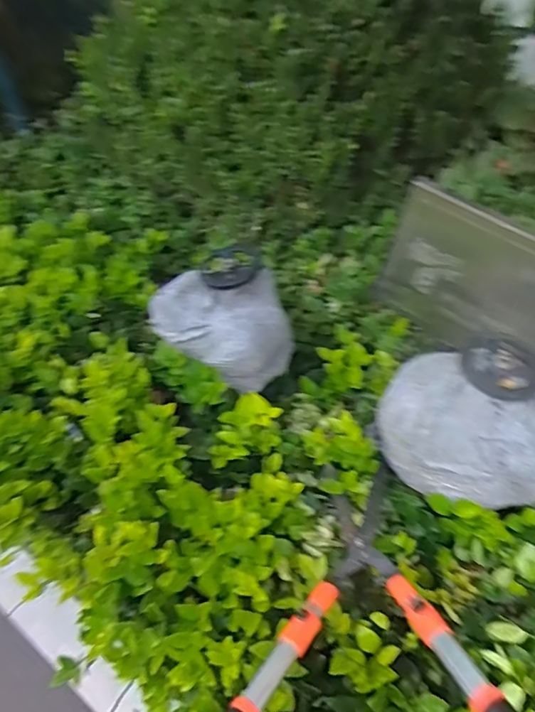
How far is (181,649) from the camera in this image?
0.752 m

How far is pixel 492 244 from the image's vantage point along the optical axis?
90.9 centimetres

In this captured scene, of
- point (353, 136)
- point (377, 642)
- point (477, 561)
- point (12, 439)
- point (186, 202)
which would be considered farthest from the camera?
point (186, 202)

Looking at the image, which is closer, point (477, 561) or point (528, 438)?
point (528, 438)

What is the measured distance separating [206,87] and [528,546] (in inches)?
50.79

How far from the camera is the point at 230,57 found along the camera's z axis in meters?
1.270

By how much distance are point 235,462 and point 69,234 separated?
2.947 feet

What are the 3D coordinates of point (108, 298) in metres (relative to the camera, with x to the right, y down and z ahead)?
(-0.430, -0.155, 1.304)

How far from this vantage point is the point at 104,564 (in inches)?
29.39

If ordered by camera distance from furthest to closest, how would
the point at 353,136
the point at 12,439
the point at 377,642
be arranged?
1. the point at 353,136
2. the point at 12,439
3. the point at 377,642

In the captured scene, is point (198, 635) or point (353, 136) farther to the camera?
point (353, 136)

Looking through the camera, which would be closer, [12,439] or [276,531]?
[276,531]

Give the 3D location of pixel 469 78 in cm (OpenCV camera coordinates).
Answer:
(55.3, -75.9, 131.8)

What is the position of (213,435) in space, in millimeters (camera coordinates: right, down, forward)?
(-117, 172, 1047)

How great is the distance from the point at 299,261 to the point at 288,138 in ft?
1.062

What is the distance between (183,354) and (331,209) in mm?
659

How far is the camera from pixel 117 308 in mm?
1315

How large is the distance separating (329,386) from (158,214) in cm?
105.1

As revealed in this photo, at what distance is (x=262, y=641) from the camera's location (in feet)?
2.322

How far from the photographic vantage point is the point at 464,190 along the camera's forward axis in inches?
35.98

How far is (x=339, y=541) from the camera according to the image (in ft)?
2.856

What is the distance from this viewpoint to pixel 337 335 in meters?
1.171

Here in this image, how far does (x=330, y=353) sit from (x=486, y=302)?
0.334 meters
